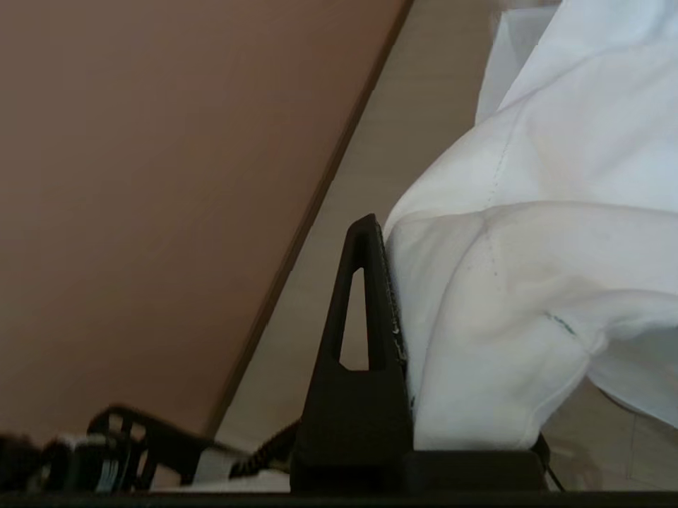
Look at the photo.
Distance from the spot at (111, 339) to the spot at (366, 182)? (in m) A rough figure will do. 0.8
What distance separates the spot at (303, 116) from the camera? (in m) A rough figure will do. 1.3
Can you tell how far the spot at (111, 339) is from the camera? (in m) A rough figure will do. 0.9
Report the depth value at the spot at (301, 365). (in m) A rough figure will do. 1.2
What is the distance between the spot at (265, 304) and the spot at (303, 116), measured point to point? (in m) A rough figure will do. 0.5
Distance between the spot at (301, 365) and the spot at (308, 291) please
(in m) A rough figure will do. 0.2
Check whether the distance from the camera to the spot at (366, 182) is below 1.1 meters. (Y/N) N
